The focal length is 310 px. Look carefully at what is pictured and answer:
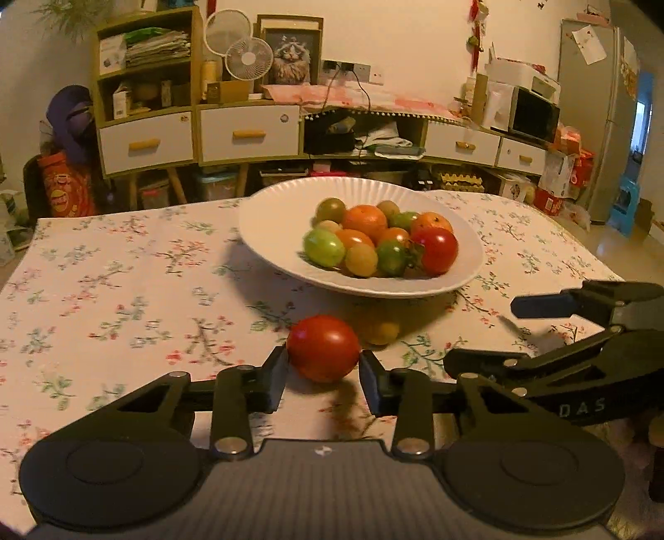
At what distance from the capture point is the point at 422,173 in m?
1.224

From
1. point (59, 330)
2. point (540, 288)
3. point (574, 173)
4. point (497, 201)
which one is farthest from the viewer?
point (574, 173)

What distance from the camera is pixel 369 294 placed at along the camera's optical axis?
17.2 centimetres

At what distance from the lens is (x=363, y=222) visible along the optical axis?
261mm

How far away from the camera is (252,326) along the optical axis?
0.663ft

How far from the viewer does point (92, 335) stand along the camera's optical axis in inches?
6.92

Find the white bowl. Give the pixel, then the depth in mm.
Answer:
[266,233], 244 mm

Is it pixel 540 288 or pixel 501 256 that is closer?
pixel 540 288

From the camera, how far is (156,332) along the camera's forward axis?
0.615ft

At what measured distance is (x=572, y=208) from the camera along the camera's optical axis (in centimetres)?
145.1

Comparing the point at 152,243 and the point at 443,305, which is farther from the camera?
the point at 152,243

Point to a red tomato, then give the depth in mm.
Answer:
[323,348], 140 mm

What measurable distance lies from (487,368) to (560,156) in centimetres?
189.8

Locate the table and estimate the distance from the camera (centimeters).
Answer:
(125,291), 21.6 centimeters

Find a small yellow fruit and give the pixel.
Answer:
[380,330]

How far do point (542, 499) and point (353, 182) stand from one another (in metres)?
0.335

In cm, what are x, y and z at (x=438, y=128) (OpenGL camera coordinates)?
(49.6, 66.8, -113.9)

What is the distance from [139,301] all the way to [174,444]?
189 mm

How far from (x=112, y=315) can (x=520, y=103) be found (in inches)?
67.62

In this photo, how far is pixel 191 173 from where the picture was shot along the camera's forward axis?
106.4 cm

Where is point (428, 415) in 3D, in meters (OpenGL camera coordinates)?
(0.028, -0.034, -0.072)
